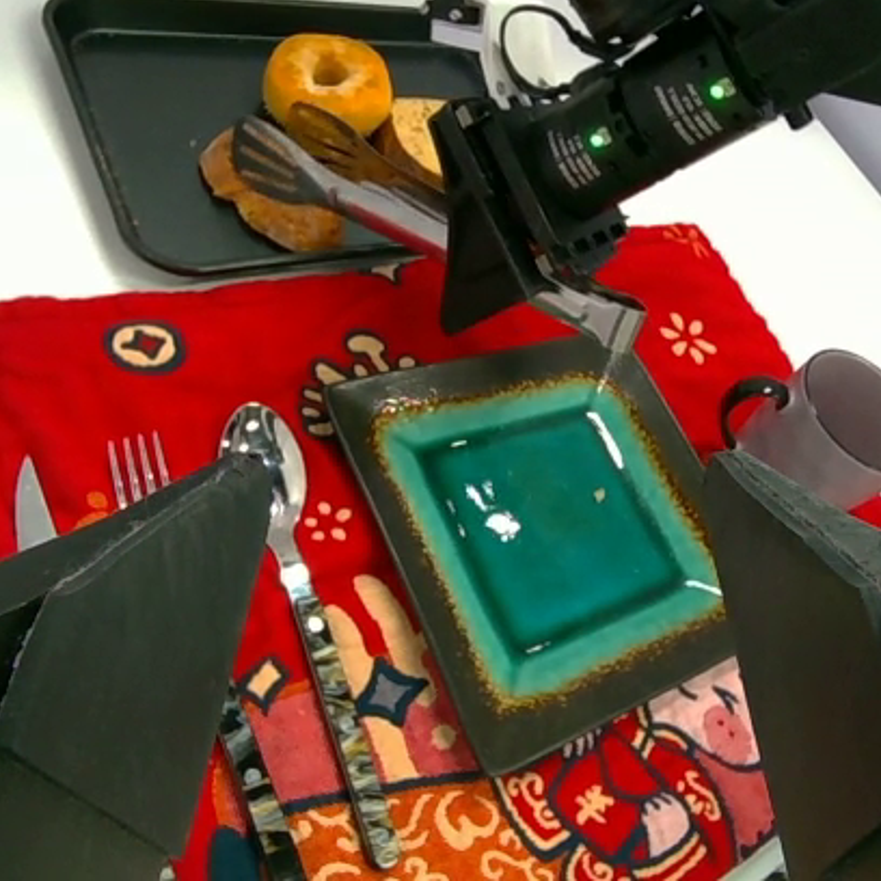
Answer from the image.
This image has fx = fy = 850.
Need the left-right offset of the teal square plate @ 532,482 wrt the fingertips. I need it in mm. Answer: 16 millimeters to the right
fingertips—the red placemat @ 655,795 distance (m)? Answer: Approximately 0.318 meters
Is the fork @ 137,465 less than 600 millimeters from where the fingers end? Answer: Yes
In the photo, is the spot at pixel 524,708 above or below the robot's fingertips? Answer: Below
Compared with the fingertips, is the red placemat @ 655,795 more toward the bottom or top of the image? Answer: Bottom
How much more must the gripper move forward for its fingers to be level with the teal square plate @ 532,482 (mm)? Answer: Approximately 168 millimeters
